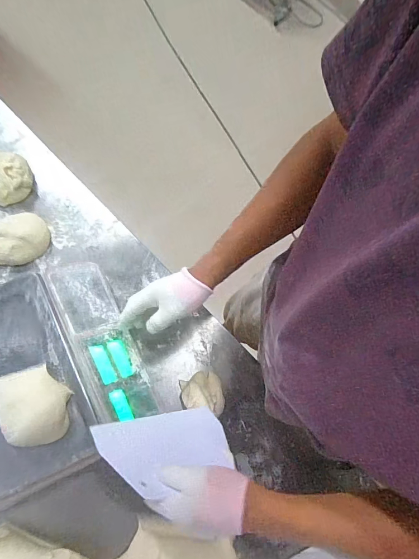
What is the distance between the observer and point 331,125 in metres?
0.433

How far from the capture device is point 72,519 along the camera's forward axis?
50.7 cm

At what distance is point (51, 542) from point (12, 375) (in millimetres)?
299

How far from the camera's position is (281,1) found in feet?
6.468

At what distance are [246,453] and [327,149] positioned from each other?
50.3 cm

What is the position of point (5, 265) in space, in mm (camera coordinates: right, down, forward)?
(-410, -16, 642)

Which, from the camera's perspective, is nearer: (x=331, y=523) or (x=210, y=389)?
(x=331, y=523)

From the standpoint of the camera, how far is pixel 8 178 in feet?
2.183

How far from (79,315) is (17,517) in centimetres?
37.6

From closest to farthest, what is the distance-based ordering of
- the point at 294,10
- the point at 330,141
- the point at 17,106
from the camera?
the point at 330,141 < the point at 294,10 < the point at 17,106

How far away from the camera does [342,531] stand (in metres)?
0.299

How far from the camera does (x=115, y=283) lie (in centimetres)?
64.9

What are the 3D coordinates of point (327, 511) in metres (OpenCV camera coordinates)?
(0.127, 0.255, 0.318)

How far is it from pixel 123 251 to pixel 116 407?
0.315 m

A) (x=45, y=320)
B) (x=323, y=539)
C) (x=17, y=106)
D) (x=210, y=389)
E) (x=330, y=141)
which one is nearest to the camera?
(x=323, y=539)

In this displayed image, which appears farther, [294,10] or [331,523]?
[294,10]

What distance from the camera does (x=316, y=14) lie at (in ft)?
6.617

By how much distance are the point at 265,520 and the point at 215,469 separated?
2.90 inches

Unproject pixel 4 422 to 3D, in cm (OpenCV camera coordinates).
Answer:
(-29.4, 21.0, 42.1)

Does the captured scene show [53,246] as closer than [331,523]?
No

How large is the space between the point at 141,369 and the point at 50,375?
151mm

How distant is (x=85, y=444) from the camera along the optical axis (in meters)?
0.443

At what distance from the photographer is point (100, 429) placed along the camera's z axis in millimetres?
390
